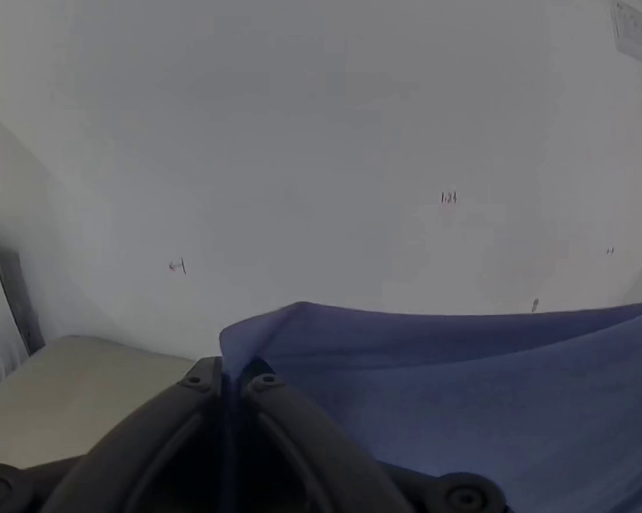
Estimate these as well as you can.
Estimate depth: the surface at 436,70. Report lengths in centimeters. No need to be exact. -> Roughly 61 cm.
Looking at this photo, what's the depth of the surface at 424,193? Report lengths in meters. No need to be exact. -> About 0.71 m.
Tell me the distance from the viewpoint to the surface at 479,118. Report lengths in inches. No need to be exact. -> Around 25 in.
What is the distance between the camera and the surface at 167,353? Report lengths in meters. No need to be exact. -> The depth is 0.89 m.
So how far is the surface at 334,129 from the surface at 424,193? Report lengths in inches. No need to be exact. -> I get 9 in.
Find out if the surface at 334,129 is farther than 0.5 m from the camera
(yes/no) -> yes
